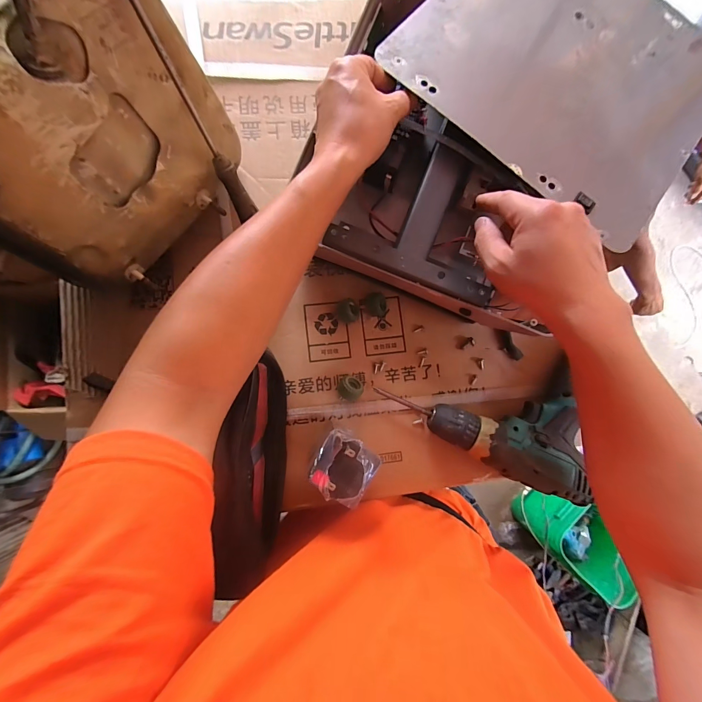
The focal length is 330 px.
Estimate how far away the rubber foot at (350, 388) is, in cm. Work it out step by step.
Opposite edges: (336, 388), (364, 388)
Real size ~ 3.2 cm
Apparent size = 364 - 336 = 28 px
Distance from the camera = focal length * real size / apparent size = 330 * 3.2 / 28 = 37.7 cm
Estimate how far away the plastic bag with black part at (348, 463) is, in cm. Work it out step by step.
Opposite edges: (359, 440), (326, 500)
Real size ~ 5.7 cm
Apparent size = sqrt((359 - 326)**2 + (500 - 440)**2) = 68 px
Distance from the camera = focal length * real size / apparent size = 330 * 5.7 / 68 = 27.7 cm
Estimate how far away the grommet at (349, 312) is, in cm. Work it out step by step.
Opposite edges: (347, 298), (347, 324)
Real size ~ 3.0 cm
Apparent size = 324 - 298 = 26 px
Distance from the camera = focal length * real size / apparent size = 330 * 3.0 / 26 = 38.1 cm
